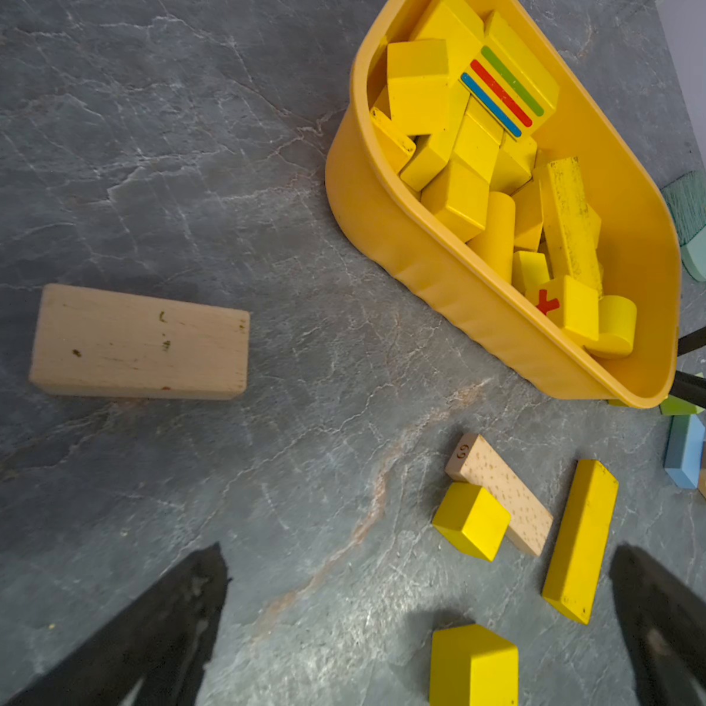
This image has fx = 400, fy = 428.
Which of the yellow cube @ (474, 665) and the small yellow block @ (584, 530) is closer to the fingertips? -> The yellow cube.
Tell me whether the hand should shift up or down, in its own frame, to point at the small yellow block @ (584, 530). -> Down.
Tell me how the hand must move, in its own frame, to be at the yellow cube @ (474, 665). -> Right 3.0 cm, down 10.9 cm, forward 3.5 cm.
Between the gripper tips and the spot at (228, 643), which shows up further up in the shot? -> The gripper tips.
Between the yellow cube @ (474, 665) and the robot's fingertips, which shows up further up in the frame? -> The robot's fingertips.
